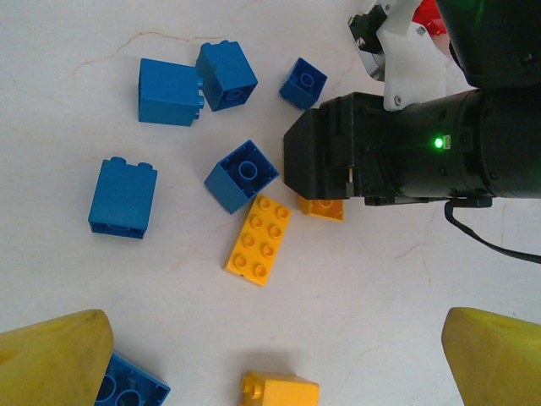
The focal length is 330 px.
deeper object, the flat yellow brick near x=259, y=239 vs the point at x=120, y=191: flat yellow brick near x=259, y=239
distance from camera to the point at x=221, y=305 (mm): 229
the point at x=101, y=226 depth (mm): 202
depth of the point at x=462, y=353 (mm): 84
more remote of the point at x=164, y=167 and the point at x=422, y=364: point at x=422, y=364
